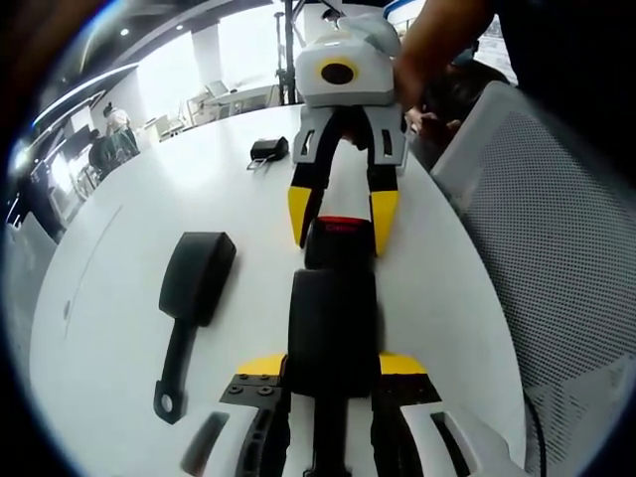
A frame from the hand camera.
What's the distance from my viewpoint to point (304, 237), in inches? 6.8
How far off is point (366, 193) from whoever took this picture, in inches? 8.7
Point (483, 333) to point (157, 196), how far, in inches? 17.6
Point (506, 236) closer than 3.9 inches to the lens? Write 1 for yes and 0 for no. 0
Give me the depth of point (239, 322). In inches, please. 5.4
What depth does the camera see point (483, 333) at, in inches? 4.8
